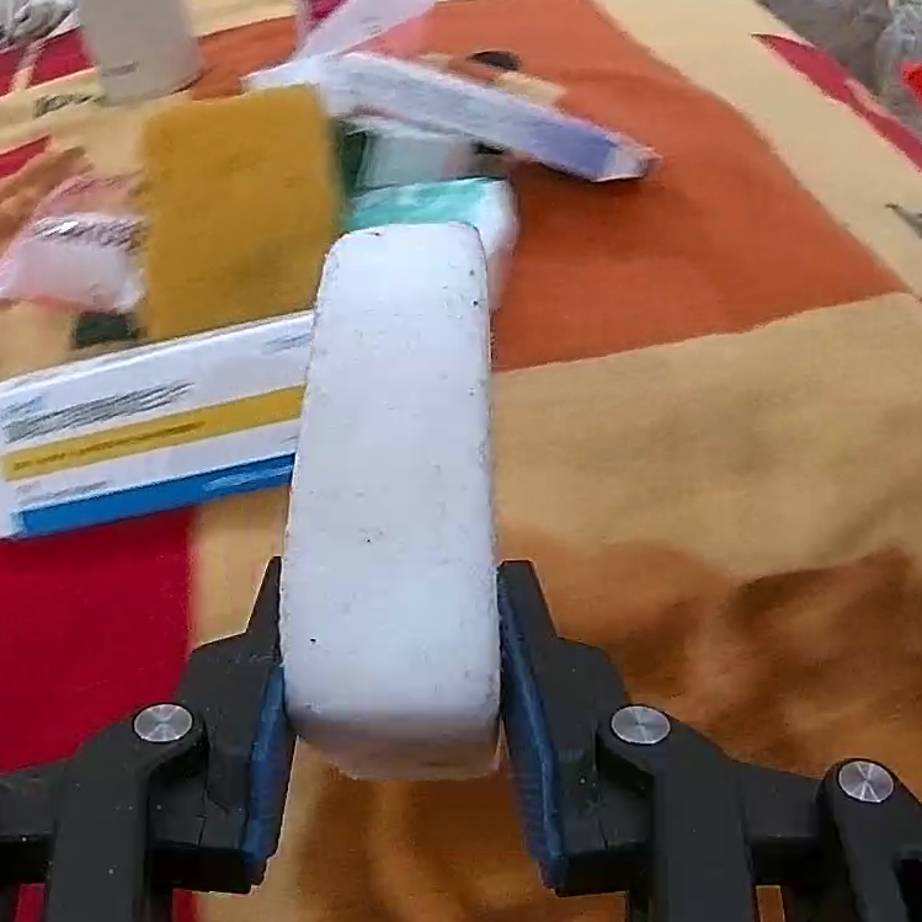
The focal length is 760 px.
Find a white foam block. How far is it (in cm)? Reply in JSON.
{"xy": [395, 461], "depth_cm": 10.7}
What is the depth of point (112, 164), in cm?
36.0
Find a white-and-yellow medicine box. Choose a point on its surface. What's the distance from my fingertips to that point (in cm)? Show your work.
Where the fingertips would meet: pixel (396, 601), depth ≈ 13.1 cm
White-and-yellow medicine box: pixel (124, 447), depth ≈ 19.9 cm
Forward = object depth - fingertip depth = 19.9 - 13.1 = 6.8 cm
Right of the fingertips ≈ -7.5 cm
Down from the fingertips ≈ -2.3 cm
Distance = √(forward² + right² + down²) = √(6.8² + (-7.5)² + (-2.3)²) = 10.4 cm
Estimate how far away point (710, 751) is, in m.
0.070
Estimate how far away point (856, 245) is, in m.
0.250
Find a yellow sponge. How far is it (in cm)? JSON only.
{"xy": [232, 203], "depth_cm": 22.4}
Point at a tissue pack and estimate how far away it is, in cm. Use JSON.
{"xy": [435, 203], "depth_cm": 25.7}
